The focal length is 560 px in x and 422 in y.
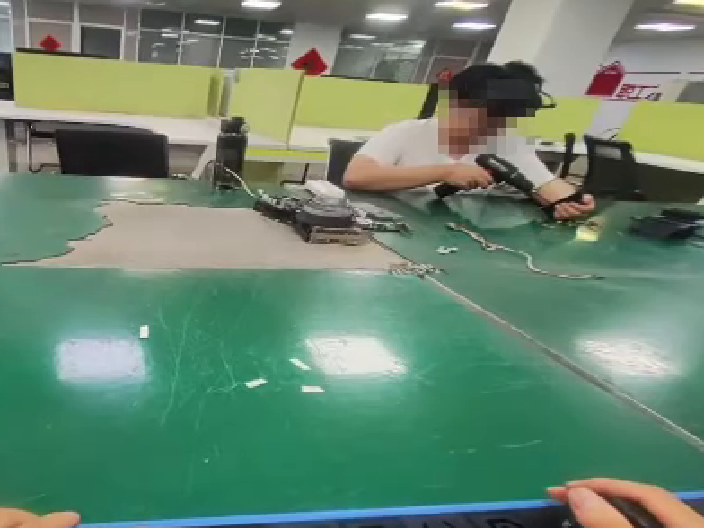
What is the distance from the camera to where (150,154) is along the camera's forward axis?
6.626 ft

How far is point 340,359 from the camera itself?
2.119 feet

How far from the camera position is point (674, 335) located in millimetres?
983

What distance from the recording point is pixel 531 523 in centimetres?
38.5

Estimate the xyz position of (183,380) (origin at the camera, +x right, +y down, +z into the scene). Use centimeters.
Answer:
(-16.3, 15.1, 52.6)

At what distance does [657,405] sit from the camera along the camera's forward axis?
0.718 meters

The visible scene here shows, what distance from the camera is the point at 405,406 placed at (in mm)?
573

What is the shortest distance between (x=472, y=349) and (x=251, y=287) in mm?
308

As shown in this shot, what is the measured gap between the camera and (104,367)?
1.691 feet

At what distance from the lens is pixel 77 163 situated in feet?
6.217

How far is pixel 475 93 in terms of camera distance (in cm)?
186.8

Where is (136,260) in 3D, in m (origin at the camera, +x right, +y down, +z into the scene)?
(-0.343, -0.013, 0.865)

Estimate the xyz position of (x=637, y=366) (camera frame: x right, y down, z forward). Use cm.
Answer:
(33.4, 17.6, 82.9)
